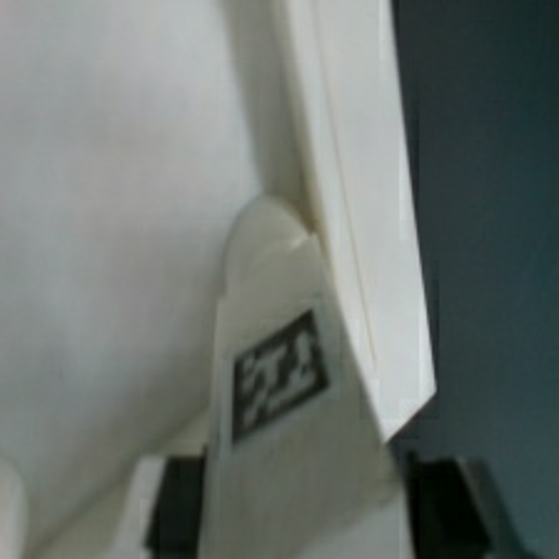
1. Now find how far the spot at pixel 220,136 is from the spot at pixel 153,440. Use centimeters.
6.9 cm
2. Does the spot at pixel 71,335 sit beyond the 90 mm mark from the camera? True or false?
True.
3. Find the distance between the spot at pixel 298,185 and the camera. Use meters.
About 0.140 m from the camera.
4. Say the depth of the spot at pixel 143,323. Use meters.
It's roughly 0.137 m from the lens.
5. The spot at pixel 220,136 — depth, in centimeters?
Roughly 13.0 cm from the viewpoint.
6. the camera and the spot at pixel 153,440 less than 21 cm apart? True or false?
True.
